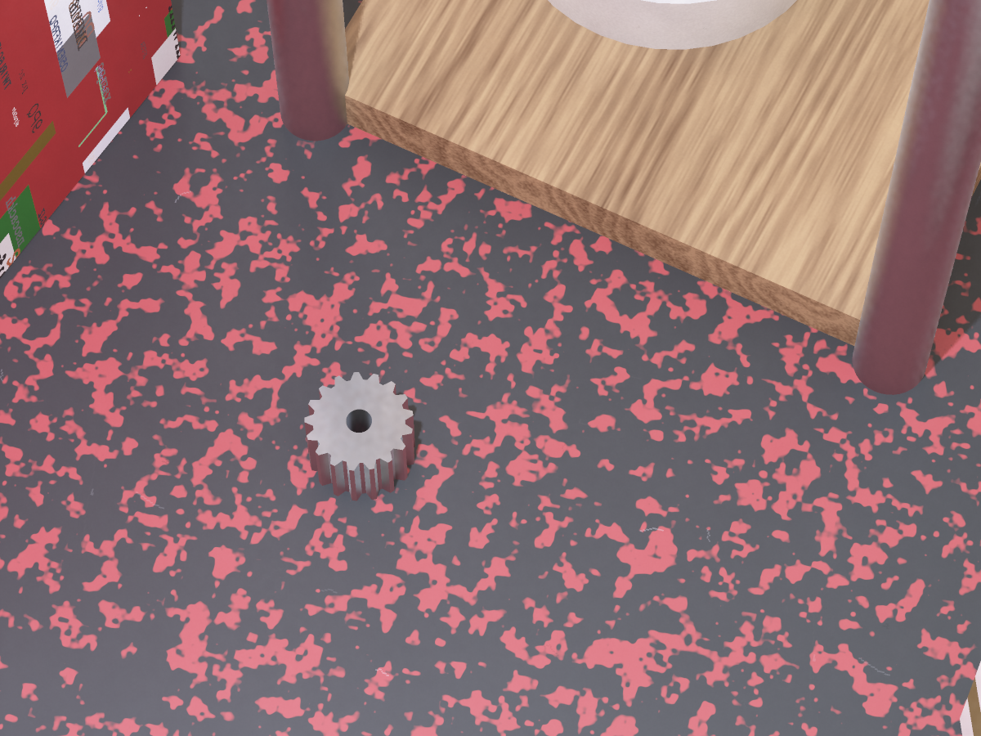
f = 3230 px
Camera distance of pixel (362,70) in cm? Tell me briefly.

92 centimetres from the camera.

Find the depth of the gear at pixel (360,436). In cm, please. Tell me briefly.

86 centimetres, roughly.

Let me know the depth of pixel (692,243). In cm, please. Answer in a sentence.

It's 89 centimetres away.

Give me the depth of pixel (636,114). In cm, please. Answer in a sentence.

The depth is 91 centimetres.

